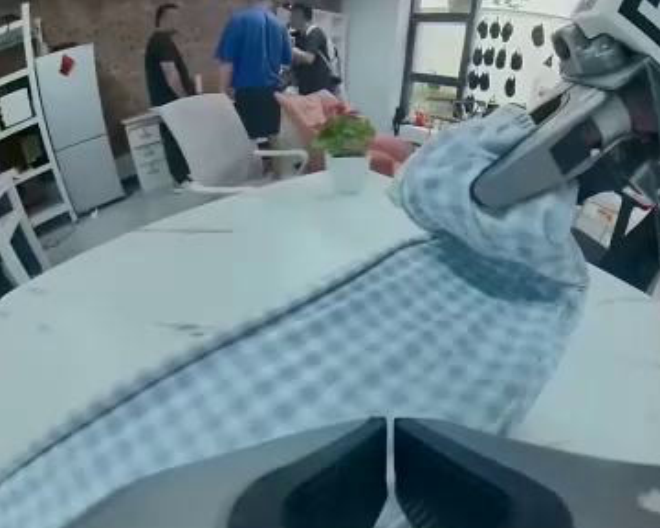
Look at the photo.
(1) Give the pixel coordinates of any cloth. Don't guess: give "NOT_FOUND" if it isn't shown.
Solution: <345, 338>
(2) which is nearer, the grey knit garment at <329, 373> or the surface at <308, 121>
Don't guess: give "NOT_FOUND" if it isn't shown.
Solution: NOT_FOUND
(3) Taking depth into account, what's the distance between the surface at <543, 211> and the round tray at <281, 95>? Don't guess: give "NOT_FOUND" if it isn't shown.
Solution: NOT_FOUND
